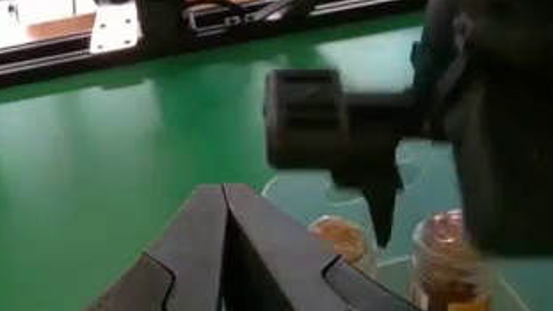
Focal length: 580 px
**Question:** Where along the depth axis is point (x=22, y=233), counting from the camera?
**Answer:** 40.8 centimetres.

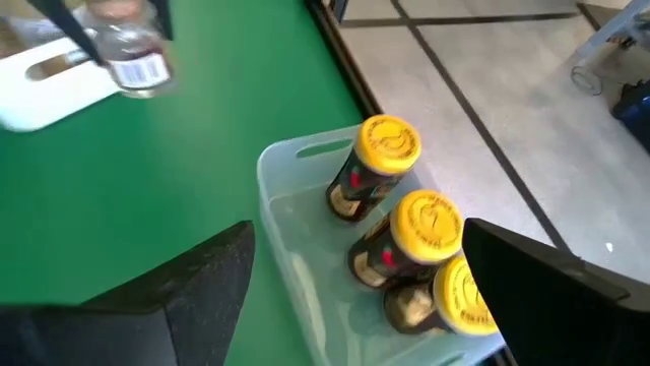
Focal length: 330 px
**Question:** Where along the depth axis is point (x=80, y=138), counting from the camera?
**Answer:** 30.6 centimetres.

